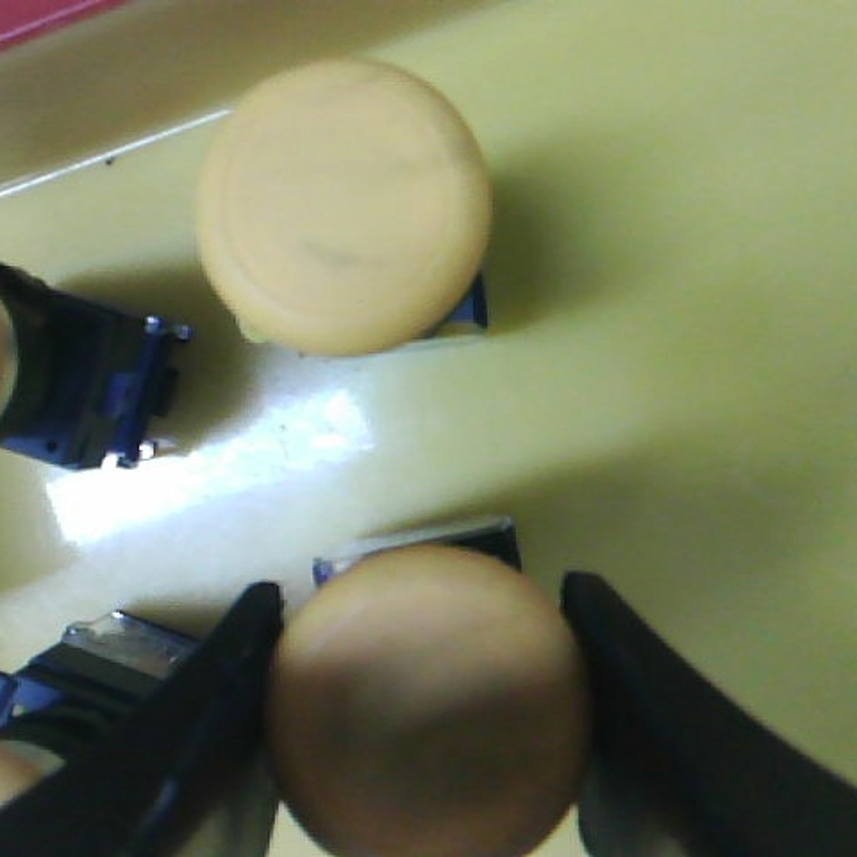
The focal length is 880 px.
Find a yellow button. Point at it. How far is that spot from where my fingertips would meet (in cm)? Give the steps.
Where the fingertips would meet: at (441, 649), depth ~ 11.7 cm
Yellow button: at (347, 197), depth ~ 11.2 cm
Ahead = object depth - fingertip depth = 11.2 - 11.7 = -0.5 cm
Right of the fingertips ~ -1.2 cm
Down from the fingertips ~ -5.9 cm
Straight-line distance = sqrt(ahead**2 + right**2 + down**2) = sqrt((-0.5)**2 + (-1.2)**2 + (-5.9)**2) = 6.0 cm
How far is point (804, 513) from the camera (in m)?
0.179
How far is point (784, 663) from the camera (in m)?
0.179
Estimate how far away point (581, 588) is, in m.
0.108
